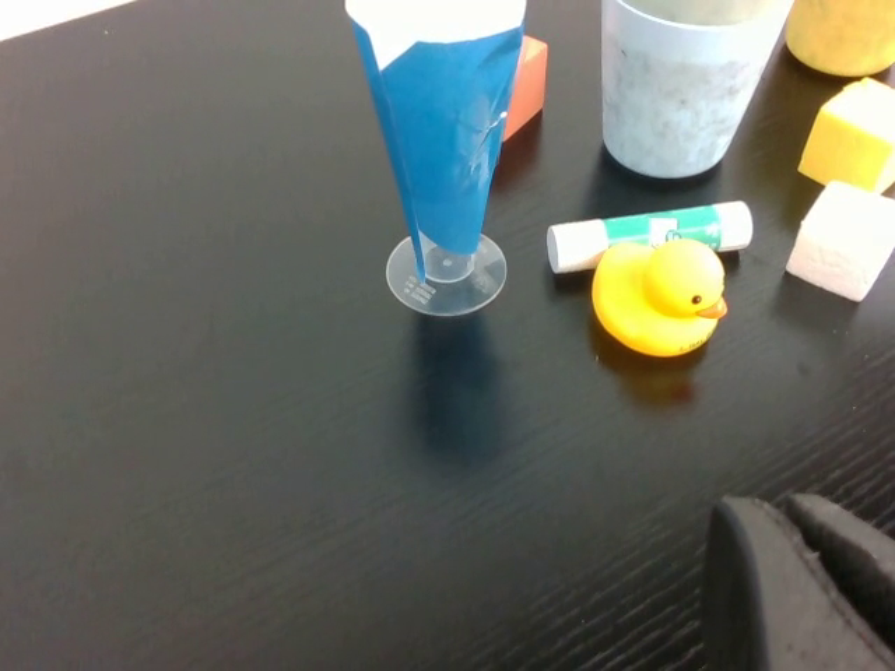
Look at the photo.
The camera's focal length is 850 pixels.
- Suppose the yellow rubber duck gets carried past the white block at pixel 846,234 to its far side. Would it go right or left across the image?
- right
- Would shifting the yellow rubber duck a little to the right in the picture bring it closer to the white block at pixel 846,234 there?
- yes
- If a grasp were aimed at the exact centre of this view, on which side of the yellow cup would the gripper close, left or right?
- left
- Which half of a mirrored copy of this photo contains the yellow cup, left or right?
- left
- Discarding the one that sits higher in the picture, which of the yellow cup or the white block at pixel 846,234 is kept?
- the white block
